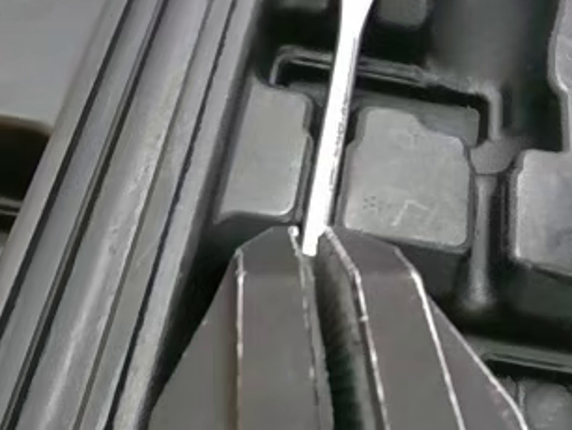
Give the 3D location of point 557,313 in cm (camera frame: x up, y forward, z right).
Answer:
(-1.5, 10.9, 4.1)

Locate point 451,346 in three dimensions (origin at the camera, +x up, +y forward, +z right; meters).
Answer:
(-0.012, 0.068, 0.016)

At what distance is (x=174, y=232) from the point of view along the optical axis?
0.321ft

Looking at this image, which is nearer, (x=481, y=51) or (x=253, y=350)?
(x=253, y=350)

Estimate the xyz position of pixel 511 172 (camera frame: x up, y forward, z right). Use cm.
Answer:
(0.6, 11.5, 3.5)

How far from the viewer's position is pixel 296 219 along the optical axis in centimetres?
10.8

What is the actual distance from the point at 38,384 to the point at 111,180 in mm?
30

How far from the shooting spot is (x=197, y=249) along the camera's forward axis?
99mm

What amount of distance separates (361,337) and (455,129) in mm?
81

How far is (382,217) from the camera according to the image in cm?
10.9

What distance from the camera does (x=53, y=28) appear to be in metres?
0.124

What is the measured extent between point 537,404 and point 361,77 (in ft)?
0.220

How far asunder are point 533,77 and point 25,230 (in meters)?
0.093

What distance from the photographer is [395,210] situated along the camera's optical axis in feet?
0.359

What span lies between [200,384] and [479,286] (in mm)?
61

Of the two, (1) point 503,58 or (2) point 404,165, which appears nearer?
(2) point 404,165

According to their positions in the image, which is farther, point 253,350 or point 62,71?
point 62,71

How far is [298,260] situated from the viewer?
86mm

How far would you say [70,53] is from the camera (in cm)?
12.0

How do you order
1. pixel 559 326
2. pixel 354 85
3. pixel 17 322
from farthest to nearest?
pixel 354 85 > pixel 559 326 > pixel 17 322

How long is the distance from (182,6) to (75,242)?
47 millimetres

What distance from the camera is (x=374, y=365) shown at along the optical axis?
0.065 meters

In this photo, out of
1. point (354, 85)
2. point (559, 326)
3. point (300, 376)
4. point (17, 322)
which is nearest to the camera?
point (300, 376)
